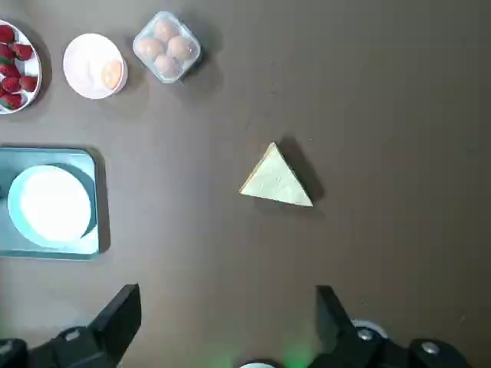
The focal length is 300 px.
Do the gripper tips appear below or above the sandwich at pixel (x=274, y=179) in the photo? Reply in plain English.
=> In the photo, the gripper tips are below the sandwich at pixel (x=274, y=179).
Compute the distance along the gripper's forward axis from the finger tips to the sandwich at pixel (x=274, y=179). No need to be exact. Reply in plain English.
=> Estimated 43 cm.
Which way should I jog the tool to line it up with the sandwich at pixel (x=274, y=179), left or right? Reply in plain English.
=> Right, as far as I can tell.
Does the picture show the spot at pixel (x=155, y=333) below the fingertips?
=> Yes.
